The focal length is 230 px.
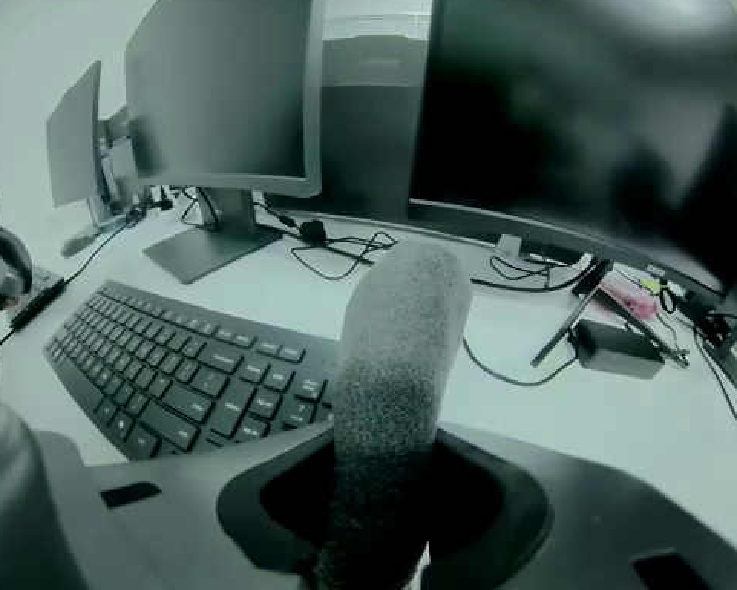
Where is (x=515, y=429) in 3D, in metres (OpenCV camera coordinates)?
(0.107, 0.099, 0.135)

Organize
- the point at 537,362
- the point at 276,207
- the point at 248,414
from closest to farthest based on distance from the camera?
the point at 248,414
the point at 537,362
the point at 276,207

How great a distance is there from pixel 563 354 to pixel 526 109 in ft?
0.755

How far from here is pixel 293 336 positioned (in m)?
0.171

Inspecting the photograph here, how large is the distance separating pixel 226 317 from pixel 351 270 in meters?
0.160

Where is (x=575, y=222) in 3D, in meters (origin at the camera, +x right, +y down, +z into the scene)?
(0.180, -0.066, 0.156)

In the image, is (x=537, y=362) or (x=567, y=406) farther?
(x=537, y=362)

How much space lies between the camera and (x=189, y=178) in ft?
0.850

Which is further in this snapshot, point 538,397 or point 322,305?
point 322,305

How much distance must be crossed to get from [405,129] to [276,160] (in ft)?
0.871

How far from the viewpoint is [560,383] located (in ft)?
0.543

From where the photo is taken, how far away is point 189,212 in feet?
1.595

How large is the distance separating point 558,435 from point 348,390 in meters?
0.174

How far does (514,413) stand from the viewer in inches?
5.78

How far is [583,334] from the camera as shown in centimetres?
18.8

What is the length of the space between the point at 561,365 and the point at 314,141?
30.4cm

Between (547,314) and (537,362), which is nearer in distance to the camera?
(537,362)

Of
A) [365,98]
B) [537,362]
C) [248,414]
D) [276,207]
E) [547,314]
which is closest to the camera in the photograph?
[248,414]

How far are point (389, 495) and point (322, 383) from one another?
79mm

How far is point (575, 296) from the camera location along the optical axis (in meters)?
0.286

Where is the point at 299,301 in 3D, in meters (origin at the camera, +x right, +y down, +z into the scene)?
(-0.075, 0.006, 0.247)

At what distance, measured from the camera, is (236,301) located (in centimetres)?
24.0

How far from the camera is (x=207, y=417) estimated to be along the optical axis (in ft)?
0.392
